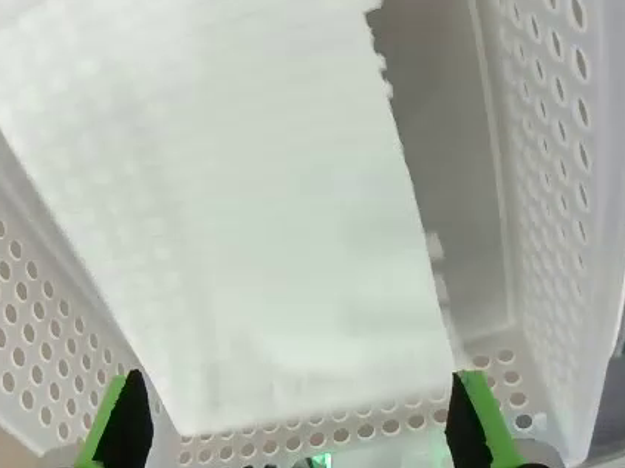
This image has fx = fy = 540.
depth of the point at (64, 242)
Approximately 20.6 centimeters.

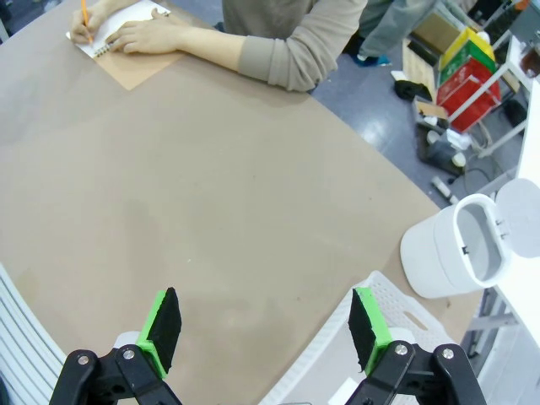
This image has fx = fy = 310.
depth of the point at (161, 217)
Approximately 41.9 centimeters.

